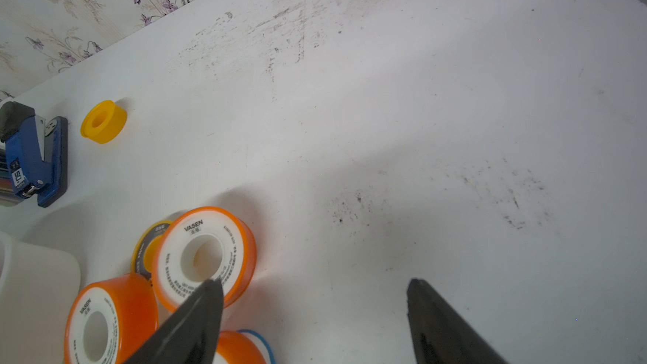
The axial distance from the jaws to the orange tape roll near (111, 322) is 1.7 inches.
Measured against the claw, the orange tape roll near (111, 322) lies left.
Relative to the jaws, the side-to-side position of the blue stapler is 14.6 inches to the left.
Ignoring sideways offset, the blue stapler is ahead of the fingertips along the gripper's axis by 9.4 inches.
The up/down offset of the orange tape roll near (111, 322) from the tool axis, in the end effector's frame, is 3.7 inches down.
